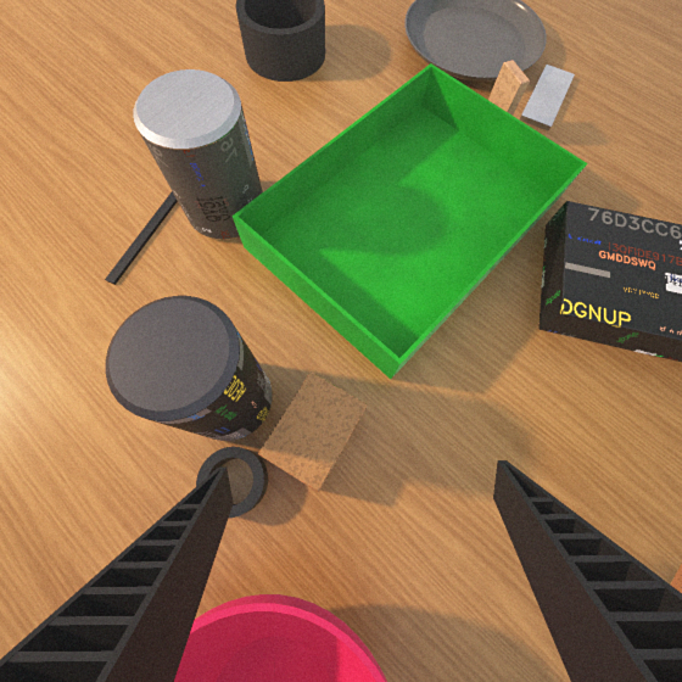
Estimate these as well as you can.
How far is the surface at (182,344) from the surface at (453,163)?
13.1 inches
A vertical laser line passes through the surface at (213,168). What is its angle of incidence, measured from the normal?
90°
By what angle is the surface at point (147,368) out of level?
0°
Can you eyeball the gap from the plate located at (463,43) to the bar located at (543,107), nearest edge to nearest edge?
0.6 inches
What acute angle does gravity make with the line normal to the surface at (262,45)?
90°
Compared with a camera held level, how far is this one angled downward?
70°
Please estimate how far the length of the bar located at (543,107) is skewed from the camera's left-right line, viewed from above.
62°
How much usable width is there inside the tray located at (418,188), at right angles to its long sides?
6.9 inches
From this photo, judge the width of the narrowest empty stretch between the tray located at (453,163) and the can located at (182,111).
0.3 inches
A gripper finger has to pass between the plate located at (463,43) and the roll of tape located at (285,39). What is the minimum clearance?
3.7 inches
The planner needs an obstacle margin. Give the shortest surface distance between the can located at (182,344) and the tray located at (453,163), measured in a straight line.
2.7 inches
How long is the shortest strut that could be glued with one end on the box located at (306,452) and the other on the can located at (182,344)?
0.6 inches
